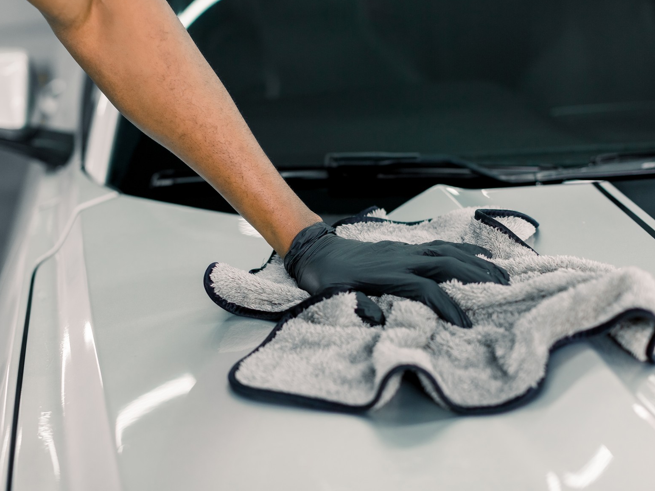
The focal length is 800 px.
Determine the length of the glove finger near (460,270). -> Somewhere around 82 mm.
From the camera, how far is the glove finger near (460,270)? -> The glove finger near (460,270) sits about 669 mm away.
Quick one: is the glove finger near (460,270) under 50 mm wide? Reply YES or NO. -> YES
